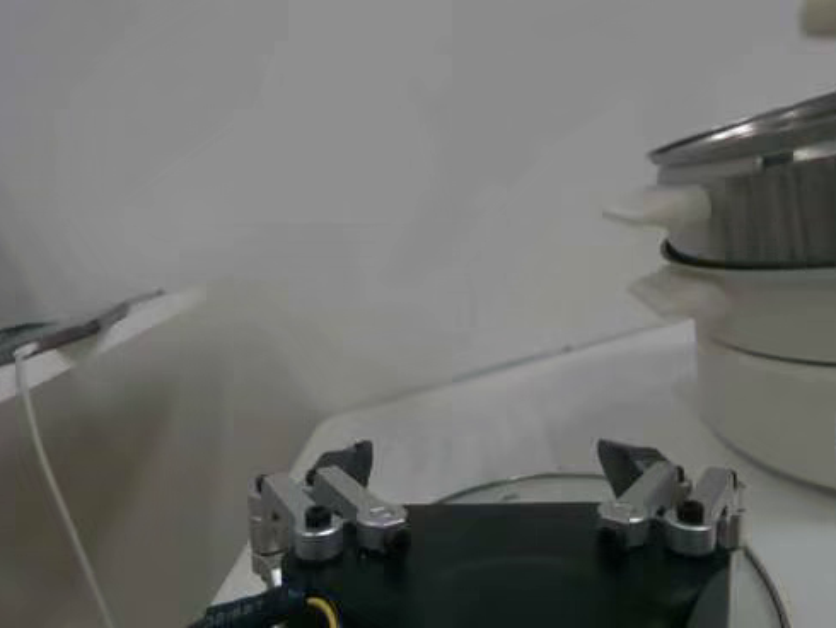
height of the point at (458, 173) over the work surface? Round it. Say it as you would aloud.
nine inches
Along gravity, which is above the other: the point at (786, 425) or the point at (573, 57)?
the point at (573, 57)
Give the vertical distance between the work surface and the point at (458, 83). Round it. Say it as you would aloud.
thirteen inches
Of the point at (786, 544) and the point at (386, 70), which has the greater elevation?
the point at (386, 70)
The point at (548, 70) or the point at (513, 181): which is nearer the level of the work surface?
the point at (513, 181)
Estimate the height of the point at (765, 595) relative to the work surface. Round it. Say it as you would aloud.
zero inches
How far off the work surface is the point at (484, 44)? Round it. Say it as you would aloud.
fourteen inches
